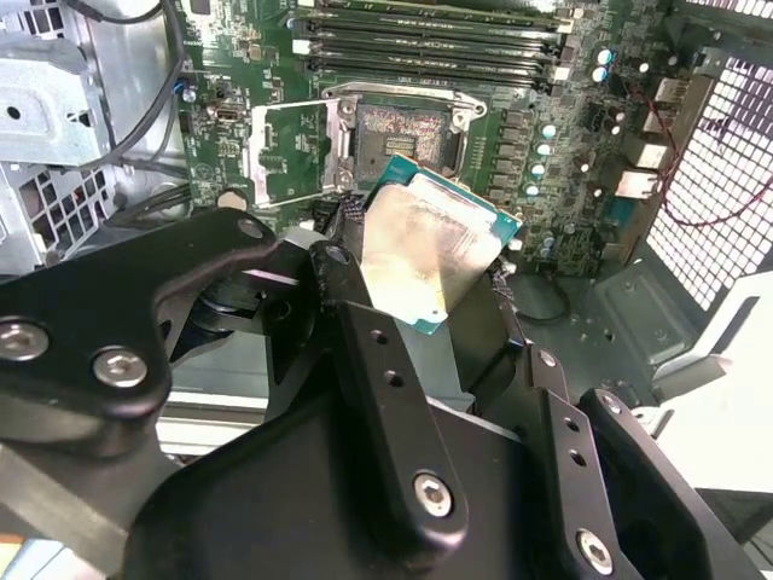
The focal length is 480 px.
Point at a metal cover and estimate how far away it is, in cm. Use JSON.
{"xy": [52, 120], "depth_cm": 22.5}
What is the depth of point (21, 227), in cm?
26.3
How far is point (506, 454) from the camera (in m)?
0.083
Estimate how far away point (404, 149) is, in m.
0.312
